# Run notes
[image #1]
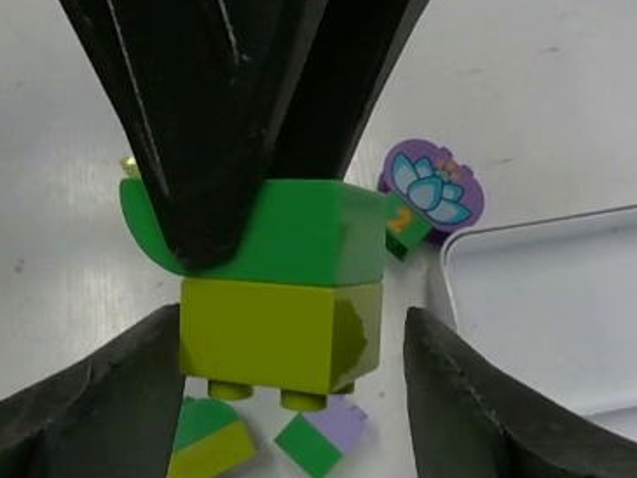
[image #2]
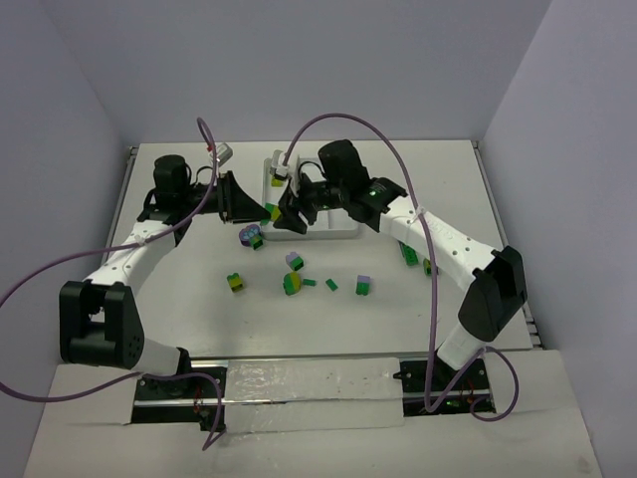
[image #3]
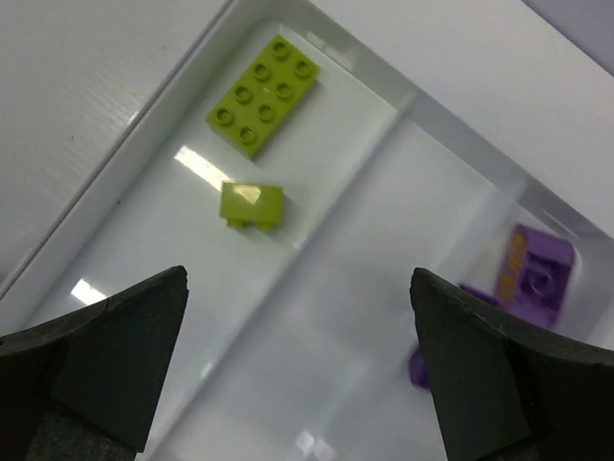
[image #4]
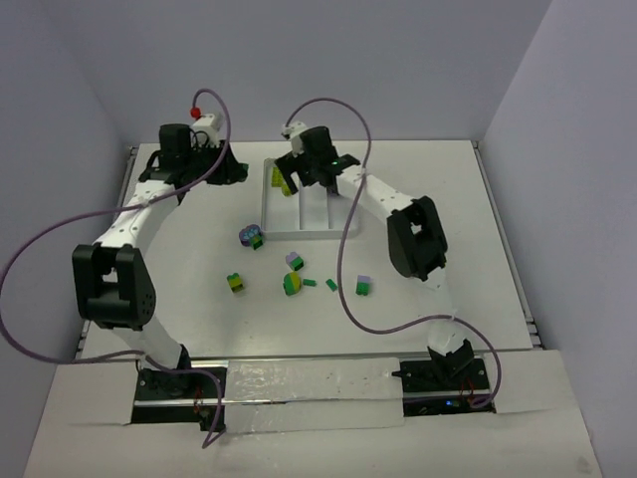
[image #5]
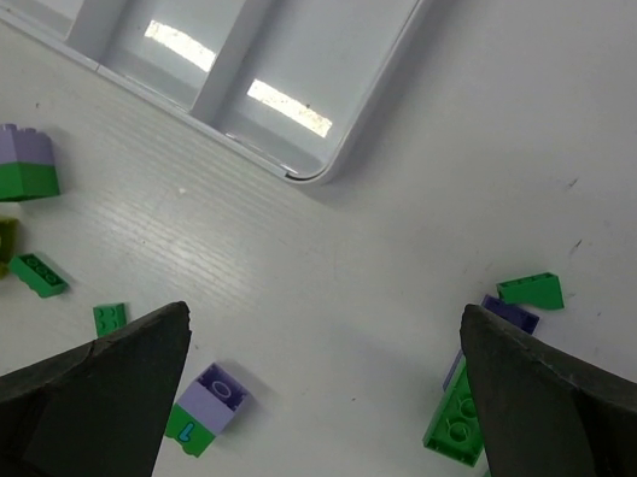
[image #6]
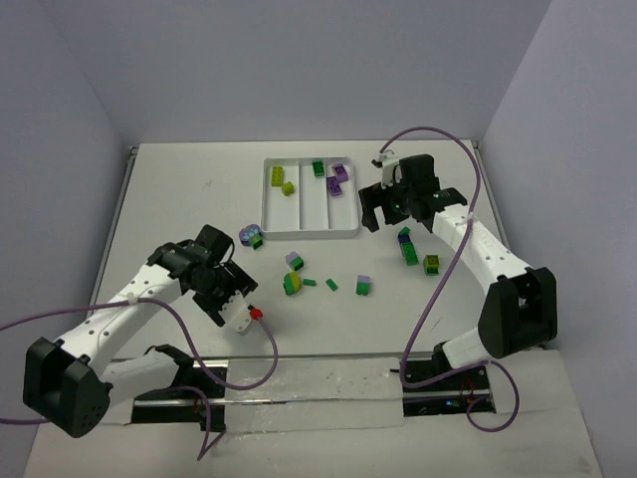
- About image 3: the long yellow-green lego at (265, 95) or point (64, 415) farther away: long yellow-green lego at (265, 95)
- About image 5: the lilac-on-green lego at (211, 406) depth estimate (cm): 27.8
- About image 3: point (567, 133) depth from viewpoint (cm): 25.4
